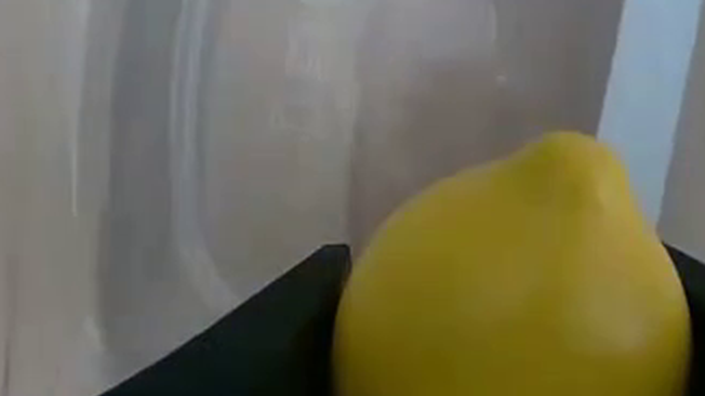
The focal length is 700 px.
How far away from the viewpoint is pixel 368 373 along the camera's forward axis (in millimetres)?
83

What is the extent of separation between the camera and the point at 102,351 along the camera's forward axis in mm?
133

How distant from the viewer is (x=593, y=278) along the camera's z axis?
75mm

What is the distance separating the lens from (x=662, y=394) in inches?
3.01

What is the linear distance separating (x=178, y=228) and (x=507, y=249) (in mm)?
69

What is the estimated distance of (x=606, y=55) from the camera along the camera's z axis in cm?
11.2

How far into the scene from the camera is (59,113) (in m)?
0.130

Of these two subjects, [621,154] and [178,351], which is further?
[621,154]

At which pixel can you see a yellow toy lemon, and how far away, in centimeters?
(513, 334), 7.5 centimeters

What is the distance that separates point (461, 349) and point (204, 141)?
0.067 meters

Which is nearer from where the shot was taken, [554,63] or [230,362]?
[230,362]

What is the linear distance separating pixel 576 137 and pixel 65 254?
94mm

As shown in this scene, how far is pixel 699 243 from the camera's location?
0.368 ft

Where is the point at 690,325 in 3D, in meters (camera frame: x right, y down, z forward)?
(0.040, 0.015, 0.079)

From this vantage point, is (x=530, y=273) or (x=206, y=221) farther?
(x=206, y=221)

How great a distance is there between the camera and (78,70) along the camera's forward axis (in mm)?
129

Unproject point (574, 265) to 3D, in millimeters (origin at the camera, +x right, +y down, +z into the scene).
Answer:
(24, 7, 75)

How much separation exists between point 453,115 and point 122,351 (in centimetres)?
7.2
